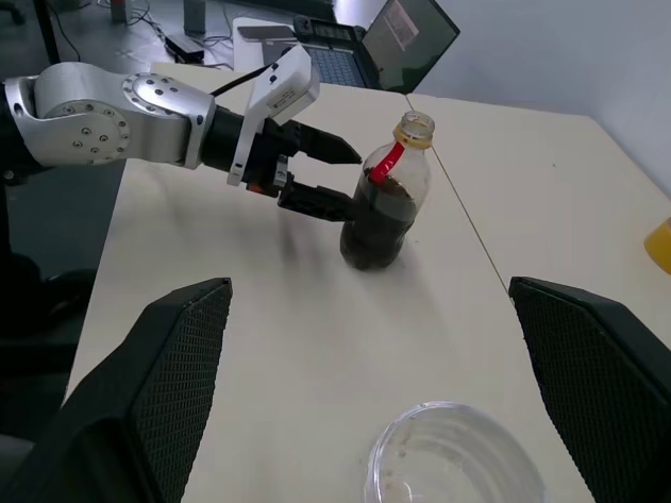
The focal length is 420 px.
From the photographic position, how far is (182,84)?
0.31m

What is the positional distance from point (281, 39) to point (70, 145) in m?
0.82

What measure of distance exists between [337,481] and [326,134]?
277 millimetres

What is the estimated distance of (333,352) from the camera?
0.33 meters

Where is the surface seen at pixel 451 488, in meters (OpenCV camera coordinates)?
(0.077, 0.158, 0.278)

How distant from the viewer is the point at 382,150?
0.34 m

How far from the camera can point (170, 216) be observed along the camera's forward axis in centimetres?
38.5

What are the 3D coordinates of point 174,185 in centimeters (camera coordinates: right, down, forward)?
(-15.9, -6.5, 41.2)

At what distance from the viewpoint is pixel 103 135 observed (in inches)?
11.16

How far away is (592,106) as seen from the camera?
741 millimetres

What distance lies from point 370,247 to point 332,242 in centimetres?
4.7

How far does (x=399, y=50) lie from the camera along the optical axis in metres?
0.86

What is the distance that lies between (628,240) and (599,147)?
23.3 centimetres

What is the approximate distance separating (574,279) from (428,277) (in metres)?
0.17

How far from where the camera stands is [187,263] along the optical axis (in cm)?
35.4

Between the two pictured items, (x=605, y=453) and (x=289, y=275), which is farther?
(x=289, y=275)

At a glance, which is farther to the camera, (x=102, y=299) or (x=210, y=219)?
(x=210, y=219)

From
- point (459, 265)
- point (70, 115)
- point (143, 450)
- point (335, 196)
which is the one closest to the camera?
point (143, 450)

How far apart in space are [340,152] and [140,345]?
1.116 ft

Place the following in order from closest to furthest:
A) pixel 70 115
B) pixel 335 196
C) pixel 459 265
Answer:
1. pixel 70 115
2. pixel 335 196
3. pixel 459 265

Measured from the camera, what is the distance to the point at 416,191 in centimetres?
34.2

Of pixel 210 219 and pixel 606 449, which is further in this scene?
pixel 210 219

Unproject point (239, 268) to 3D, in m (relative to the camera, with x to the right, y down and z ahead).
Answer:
(-0.083, 0.015, 0.363)
